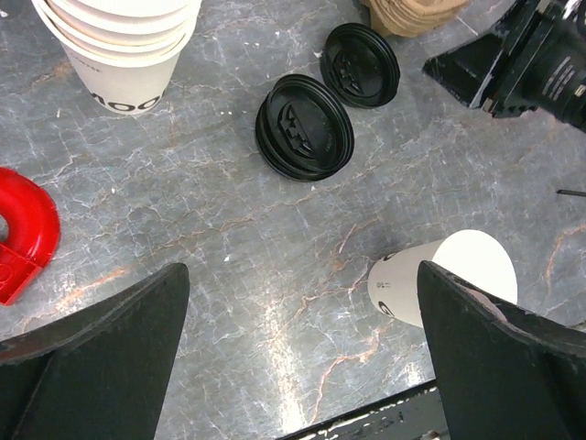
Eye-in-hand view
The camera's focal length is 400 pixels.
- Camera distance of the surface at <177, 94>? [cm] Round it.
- 35 centimeters
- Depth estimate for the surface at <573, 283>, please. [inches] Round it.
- 20 inches
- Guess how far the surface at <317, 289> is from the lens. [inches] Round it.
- 15 inches
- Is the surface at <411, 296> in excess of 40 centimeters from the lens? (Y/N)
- N
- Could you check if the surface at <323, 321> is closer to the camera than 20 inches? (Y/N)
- Y
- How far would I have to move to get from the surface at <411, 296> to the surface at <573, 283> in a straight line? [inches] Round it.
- 13 inches
